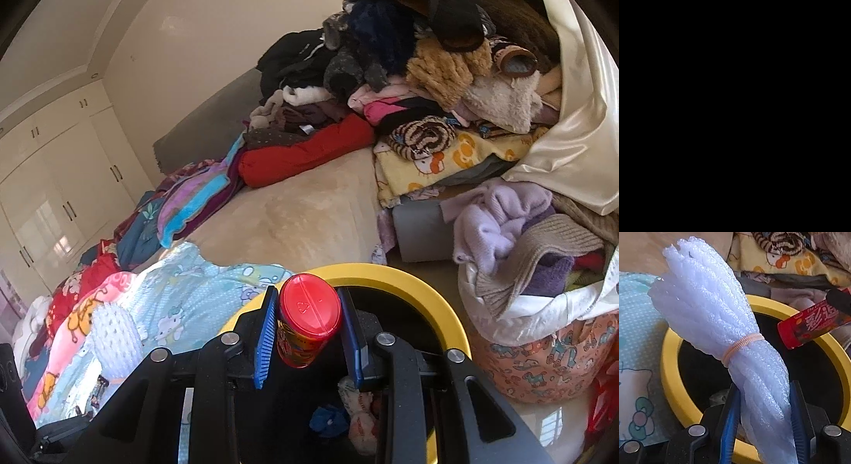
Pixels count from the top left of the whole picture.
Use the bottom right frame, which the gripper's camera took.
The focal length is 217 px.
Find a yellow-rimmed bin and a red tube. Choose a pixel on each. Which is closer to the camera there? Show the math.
Yellow-rimmed bin: pixel (850, 379), depth ≈ 30.0 cm
Red tube: pixel (812, 326), depth ≈ 22.9 cm
Comparison: 22.9 < 30.0
Closer: red tube
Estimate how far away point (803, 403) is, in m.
0.095
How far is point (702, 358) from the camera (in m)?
0.267
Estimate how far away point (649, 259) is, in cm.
40.9
